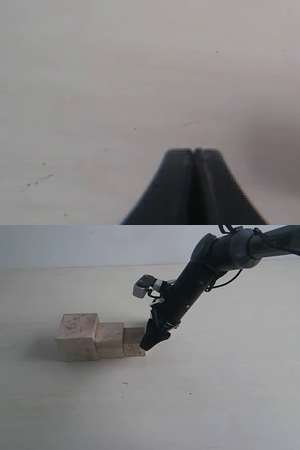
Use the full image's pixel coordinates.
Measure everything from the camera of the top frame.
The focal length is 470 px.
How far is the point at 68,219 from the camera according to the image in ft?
1.030

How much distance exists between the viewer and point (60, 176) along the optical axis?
1.111 feet

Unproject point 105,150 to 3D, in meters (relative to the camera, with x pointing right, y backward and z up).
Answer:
(-0.032, -0.356, -0.027)

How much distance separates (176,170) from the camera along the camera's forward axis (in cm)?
10.4

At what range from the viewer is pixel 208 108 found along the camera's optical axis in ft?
1.290

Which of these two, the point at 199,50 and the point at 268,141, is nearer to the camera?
the point at 268,141

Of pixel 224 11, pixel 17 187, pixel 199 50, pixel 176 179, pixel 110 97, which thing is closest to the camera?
pixel 176 179

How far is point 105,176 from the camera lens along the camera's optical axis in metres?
0.339

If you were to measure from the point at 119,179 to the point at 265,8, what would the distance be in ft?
0.952

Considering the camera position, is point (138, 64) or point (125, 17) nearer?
point (138, 64)

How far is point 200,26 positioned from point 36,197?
0.813 ft

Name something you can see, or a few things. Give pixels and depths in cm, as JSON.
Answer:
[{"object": "table", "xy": [79, 60], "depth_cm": 43.6}]

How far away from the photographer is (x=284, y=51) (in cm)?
45.7

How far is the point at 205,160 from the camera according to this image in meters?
0.110

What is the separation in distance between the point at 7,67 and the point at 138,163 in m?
0.158

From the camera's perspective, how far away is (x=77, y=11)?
50.0 cm

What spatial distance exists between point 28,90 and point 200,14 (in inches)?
8.09

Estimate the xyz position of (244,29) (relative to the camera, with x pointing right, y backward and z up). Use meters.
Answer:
(0.099, -0.487, 0.086)
